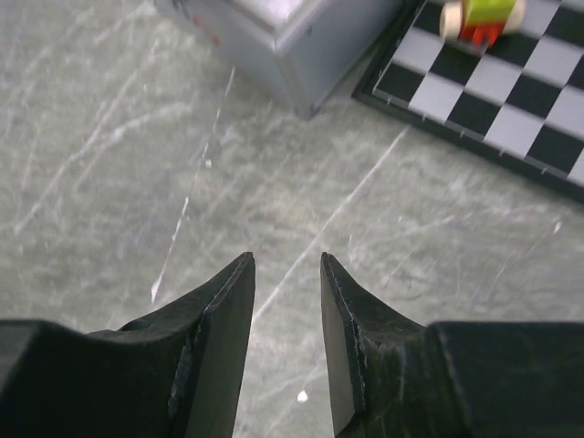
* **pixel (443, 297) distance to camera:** 12.2 inches
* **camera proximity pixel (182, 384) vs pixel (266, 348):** pixel (182, 384)
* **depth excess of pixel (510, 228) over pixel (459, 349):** 10.9 inches
